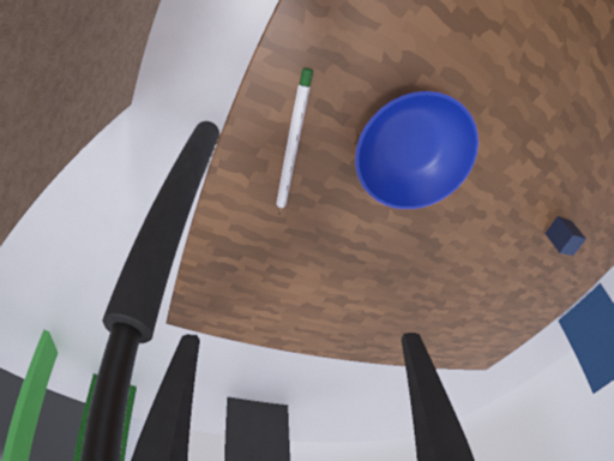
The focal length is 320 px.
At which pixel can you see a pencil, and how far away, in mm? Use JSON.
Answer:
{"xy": [294, 136], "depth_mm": 266}

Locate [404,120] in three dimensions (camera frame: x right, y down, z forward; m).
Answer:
(0.088, -0.099, 0.265)

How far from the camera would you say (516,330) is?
1.918ft

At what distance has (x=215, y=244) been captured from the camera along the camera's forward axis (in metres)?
0.35

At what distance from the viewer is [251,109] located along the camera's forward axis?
0.26 meters

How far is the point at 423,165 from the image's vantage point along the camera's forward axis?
0.30 m

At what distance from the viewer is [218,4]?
2.400ft

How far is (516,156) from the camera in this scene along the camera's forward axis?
297 mm

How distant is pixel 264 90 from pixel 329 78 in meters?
0.06

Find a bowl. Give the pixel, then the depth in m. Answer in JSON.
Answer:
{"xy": [416, 150], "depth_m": 0.286}

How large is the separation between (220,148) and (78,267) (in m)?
1.61

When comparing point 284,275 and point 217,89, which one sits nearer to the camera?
point 284,275

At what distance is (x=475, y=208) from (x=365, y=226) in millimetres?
138

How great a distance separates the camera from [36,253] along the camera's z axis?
1304 millimetres

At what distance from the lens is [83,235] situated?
4.103 feet

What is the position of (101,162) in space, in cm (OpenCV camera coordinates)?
(-78.9, -26.0, 102.6)

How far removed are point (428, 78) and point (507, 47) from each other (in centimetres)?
9.0

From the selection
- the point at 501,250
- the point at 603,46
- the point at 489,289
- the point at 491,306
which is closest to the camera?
the point at 603,46

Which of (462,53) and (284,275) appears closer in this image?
(462,53)

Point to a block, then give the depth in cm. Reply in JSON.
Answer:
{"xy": [565, 235], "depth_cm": 34.3}
